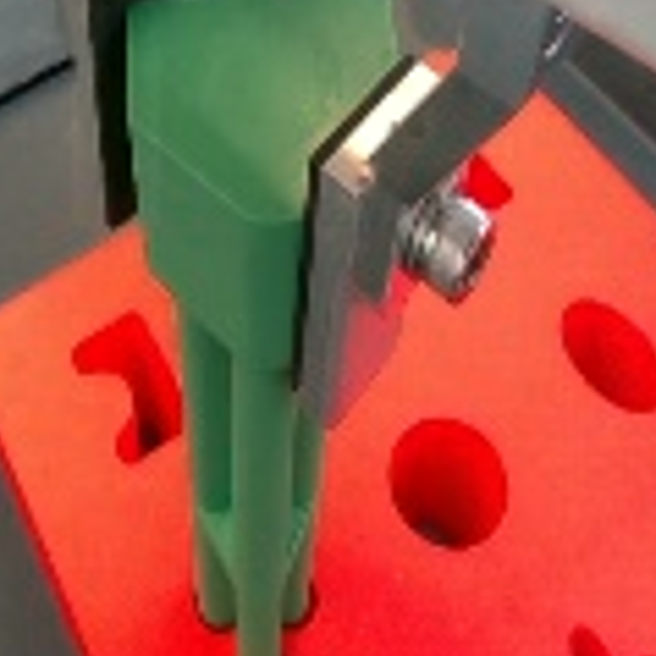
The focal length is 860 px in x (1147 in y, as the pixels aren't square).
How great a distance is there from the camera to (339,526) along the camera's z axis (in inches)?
10.03

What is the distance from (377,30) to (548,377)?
0.568ft

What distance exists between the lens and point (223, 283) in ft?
0.42

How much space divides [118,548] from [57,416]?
0.138 feet

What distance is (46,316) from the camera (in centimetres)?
28.3

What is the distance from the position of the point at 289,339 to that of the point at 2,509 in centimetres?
20.7

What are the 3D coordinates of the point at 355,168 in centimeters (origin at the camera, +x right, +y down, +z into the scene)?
(0.3, -1.5, 11.0)

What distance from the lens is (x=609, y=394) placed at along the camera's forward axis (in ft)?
1.04

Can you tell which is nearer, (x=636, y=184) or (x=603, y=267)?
(x=603, y=267)

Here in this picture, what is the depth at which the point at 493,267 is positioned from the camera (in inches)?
12.16

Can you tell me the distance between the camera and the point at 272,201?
11.8 centimetres

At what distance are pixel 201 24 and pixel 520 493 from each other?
17.1 centimetres

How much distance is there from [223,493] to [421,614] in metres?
0.08

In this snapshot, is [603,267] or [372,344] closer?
[372,344]

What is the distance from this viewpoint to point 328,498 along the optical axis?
25.9 cm

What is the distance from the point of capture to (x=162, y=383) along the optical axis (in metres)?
0.28

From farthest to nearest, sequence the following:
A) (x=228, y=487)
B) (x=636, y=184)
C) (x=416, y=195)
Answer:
(x=636, y=184) > (x=228, y=487) > (x=416, y=195)

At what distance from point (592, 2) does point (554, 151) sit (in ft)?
0.89

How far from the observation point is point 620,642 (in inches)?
9.69

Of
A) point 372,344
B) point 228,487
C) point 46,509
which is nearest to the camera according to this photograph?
point 372,344

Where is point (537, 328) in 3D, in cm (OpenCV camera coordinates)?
(6.7, 0.1, 29.8)

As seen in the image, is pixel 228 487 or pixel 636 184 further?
pixel 636 184

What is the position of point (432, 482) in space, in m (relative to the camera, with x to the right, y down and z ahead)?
(0.034, 0.039, 0.292)
